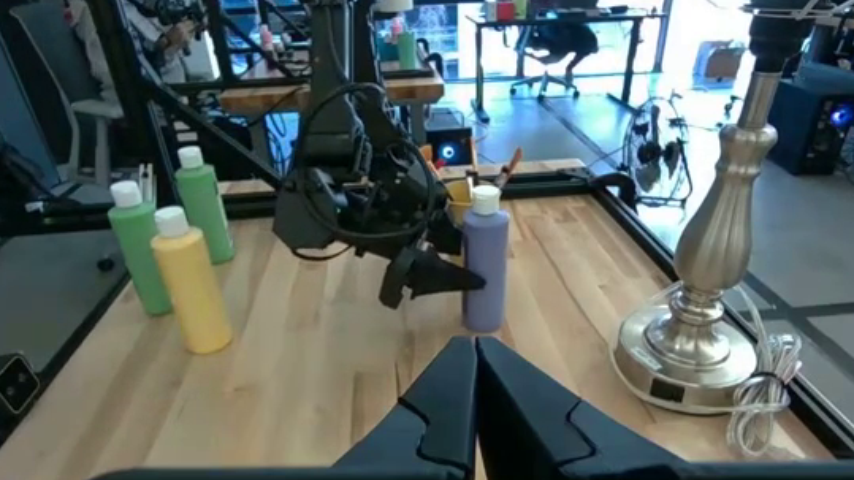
Edge to edge, how wide is the yellow paint bottle located at [178, 244], in cm?
4.7 cm
depth from camera for the green bottle located at [195, 175]
[cm]
66.9 cm
Next, the distance between the blue bottle located at [485, 222] and the yellow paint bottle located at [178, 244]. [cm]
30.1 cm
what depth is the blue bottle located at [485, 222] at
[cm]
51.4 cm
Whats the length of the yellow paint bottle located at [178, 244]
[cm]
16.1 cm
